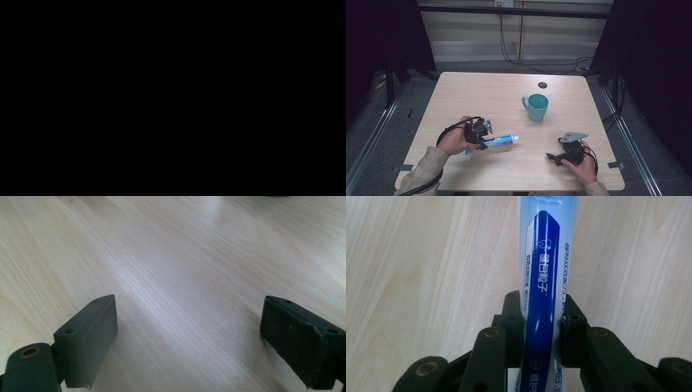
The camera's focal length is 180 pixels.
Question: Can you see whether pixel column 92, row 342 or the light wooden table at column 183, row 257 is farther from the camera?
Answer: the light wooden table at column 183, row 257

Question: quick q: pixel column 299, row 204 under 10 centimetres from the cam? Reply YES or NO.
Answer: NO

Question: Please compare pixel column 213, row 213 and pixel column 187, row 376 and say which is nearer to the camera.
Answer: pixel column 187, row 376

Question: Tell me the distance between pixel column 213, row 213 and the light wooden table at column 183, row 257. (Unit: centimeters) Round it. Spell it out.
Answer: five centimetres

